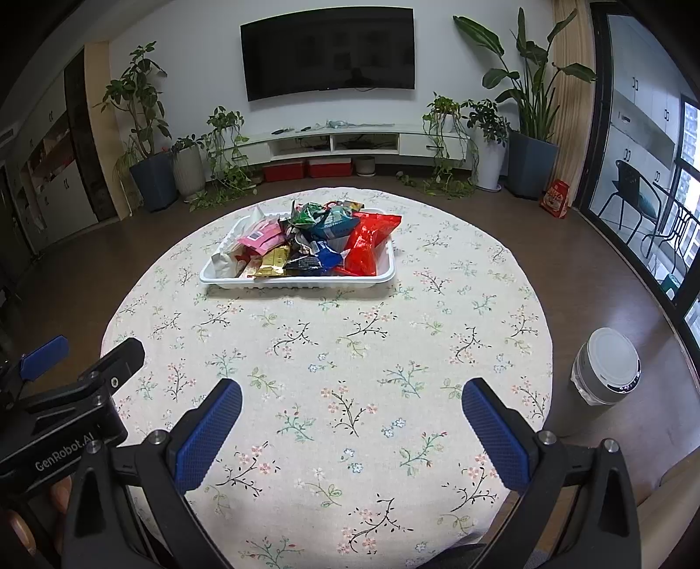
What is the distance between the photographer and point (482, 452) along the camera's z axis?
0.599 ft

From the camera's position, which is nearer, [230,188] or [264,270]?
[264,270]

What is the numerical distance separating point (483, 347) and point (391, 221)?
20.8cm

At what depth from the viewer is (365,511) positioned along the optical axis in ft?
0.515

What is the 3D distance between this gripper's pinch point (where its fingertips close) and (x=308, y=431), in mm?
116

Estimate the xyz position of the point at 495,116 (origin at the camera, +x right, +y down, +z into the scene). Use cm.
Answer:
(104.9, -136.2, 139.1)

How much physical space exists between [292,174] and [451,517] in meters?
2.189

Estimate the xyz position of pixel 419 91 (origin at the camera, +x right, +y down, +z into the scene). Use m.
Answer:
(0.521, -1.620, 1.524)

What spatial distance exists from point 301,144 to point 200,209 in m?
0.944

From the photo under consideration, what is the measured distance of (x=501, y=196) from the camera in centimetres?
170.4

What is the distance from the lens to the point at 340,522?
0.493 feet

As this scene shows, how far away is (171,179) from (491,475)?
2666 mm

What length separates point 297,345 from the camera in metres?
0.279

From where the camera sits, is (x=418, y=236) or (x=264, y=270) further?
(x=418, y=236)

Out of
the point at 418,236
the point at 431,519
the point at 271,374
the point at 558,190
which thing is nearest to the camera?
the point at 431,519

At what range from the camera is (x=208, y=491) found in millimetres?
161

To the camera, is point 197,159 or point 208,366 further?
point 197,159

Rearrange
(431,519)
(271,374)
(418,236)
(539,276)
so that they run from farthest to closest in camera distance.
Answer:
(539,276) → (418,236) → (271,374) → (431,519)

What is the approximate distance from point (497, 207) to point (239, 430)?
1.901 meters

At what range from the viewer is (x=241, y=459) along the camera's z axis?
18.7 cm

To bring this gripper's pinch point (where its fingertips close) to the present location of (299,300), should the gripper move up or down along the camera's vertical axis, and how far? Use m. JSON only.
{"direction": "up", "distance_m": 0.041}

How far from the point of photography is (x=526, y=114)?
1281 millimetres

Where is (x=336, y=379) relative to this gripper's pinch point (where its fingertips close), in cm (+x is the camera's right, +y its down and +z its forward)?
(-1.5, 3.5, 12.0)

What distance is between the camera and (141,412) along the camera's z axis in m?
0.211

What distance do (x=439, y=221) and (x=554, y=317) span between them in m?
0.827

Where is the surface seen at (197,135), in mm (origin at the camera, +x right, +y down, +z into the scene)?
(-1311, -1435, 1685)

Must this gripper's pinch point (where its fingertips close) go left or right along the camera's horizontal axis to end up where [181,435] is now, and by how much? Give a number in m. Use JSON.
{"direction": "left", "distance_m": 0.054}
